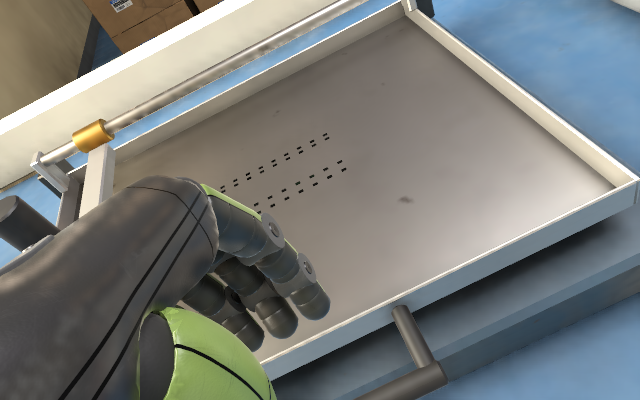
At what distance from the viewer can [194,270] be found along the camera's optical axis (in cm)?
11.8

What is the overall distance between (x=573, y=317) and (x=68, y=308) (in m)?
0.274

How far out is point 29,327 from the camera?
0.236 feet

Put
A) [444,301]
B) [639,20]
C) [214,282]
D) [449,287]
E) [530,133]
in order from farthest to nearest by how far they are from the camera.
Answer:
1. [639,20]
2. [530,133]
3. [444,301]
4. [449,287]
5. [214,282]

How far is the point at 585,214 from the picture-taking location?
243mm

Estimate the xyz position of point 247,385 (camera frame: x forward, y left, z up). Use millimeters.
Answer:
(101, 16, -40)

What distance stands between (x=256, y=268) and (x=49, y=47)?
10.769 ft

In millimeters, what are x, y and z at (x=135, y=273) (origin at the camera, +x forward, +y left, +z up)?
(95, 38, -15)

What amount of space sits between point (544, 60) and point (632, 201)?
23.8cm

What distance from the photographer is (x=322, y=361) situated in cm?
27.8

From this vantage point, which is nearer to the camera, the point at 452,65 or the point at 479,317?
the point at 479,317

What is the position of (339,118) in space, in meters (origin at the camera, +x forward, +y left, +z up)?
(0.394, -0.016, 0.069)

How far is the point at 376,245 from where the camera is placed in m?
0.292

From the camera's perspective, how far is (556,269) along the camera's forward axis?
0.860ft

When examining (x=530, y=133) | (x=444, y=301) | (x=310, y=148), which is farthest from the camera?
(x=310, y=148)

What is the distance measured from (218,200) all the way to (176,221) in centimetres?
3.3

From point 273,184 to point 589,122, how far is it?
0.841ft

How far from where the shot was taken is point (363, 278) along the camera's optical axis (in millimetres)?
280

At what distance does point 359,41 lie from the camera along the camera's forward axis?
46.5 cm

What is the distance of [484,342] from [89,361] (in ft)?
0.755

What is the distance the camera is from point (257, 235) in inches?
6.60

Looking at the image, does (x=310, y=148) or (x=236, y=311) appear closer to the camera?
(x=236, y=311)

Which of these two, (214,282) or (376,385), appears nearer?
(214,282)
